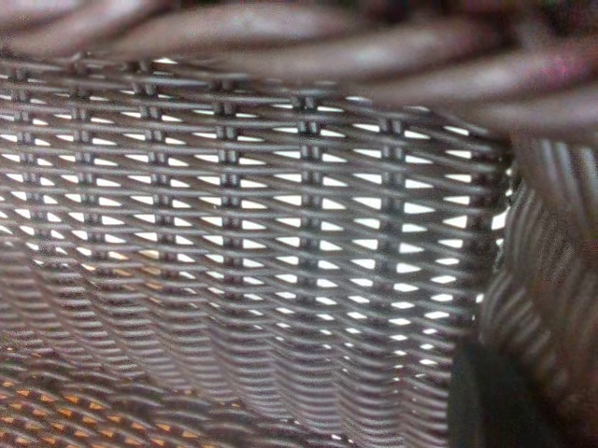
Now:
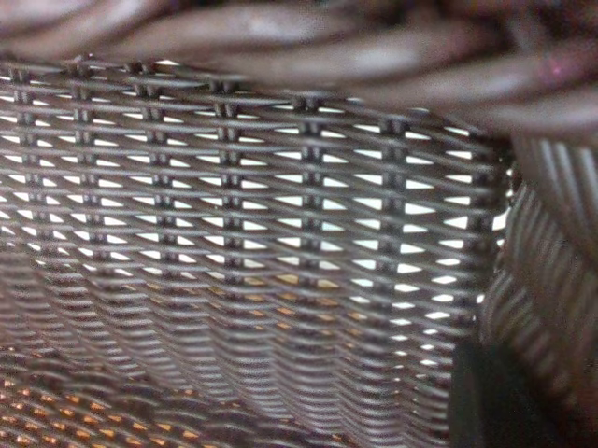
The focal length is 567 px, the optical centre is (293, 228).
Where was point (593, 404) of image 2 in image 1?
on the gripper
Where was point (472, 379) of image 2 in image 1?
on the gripper
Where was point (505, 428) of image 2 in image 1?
on the gripper
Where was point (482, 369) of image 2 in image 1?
on the gripper
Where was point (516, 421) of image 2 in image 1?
on the gripper
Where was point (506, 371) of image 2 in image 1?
on the gripper
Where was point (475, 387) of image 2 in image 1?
on the gripper
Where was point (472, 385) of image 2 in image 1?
on the gripper
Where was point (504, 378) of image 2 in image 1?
on the gripper
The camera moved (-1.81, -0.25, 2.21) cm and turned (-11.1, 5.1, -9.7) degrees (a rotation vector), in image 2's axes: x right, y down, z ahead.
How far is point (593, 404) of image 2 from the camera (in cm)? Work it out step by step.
In image 1: it moves with the camera, so can't triangulate
Depth by eye ≈ 9.1 cm
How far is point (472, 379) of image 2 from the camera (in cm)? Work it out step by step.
In image 1: it moves with the camera, so can't triangulate
Depth by eye ≈ 10.5 cm
